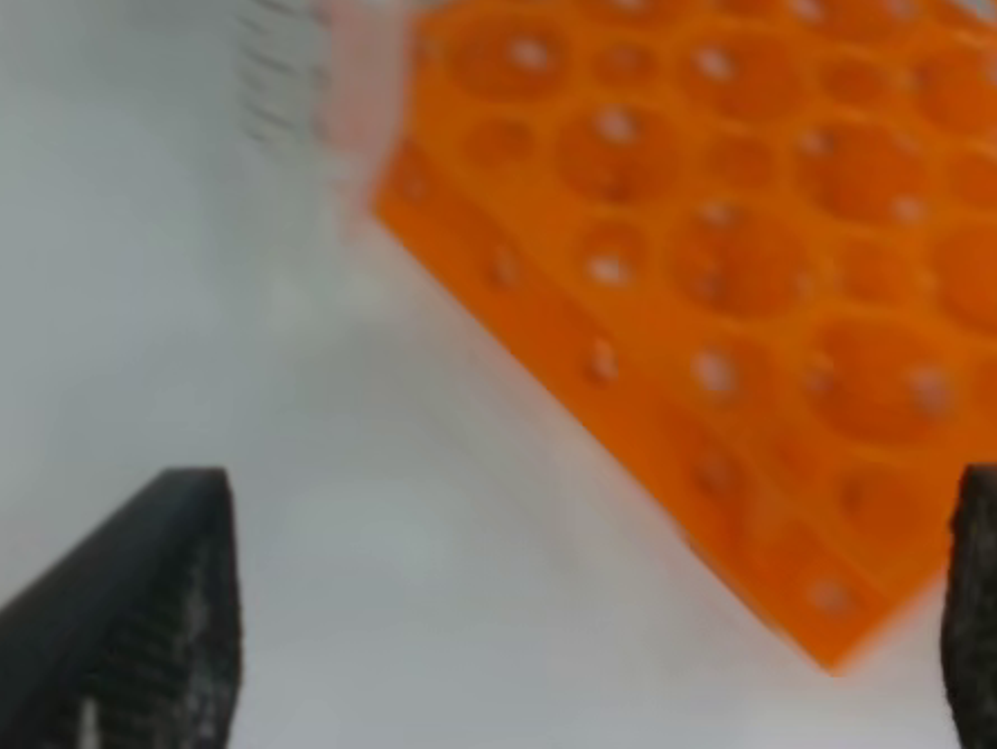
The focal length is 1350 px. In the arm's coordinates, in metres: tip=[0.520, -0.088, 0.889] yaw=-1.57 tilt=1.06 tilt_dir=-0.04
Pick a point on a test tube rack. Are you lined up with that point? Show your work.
Test tube rack: at (827, 238)
Spot straight below the gripper: below the image
Error right in the image ≈ 0.064 m
Error up in the image ≈ 0.123 m
Image right, in the arm's axes = (cos(yaw), sin(yaw)) = (cos(-1.57), sin(-1.57)) = (0.001, -1.000)
Image up, in the arm's axes = (-sin(yaw), cos(yaw)) = (1.000, 0.001)
Move = error right * image right + error up * image up = 0.064 * (0.001, -1.000) + 0.123 * (1.000, 0.001) = (0.123, -0.064) m
New position = tip + move = (0.520, -0.088) + (0.123, -0.064) = (0.643, -0.152) m
Distance to move = sqrt(0.123^2 + (-0.064)^2) = 0.139 m
Lined up (within 0.02 m)? 0.139 >= 0.02, so no
